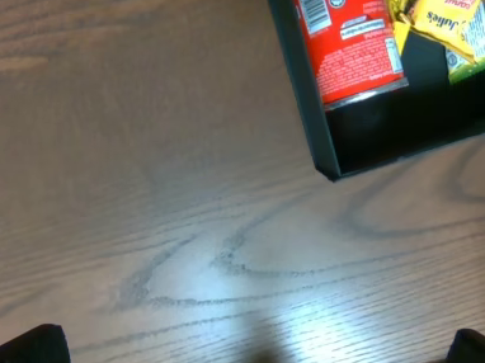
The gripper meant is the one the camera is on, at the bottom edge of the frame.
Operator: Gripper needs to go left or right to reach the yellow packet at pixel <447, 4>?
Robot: right
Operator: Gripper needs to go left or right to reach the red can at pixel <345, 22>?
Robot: right
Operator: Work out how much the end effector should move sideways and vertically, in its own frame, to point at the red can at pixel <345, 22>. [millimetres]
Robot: right: 60 millimetres and up: 60 millimetres
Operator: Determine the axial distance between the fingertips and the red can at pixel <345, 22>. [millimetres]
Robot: 223 millimetres
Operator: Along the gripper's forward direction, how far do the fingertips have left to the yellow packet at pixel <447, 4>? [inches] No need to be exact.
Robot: 10 inches
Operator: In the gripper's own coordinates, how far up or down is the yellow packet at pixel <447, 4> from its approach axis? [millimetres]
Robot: up: 71 millimetres
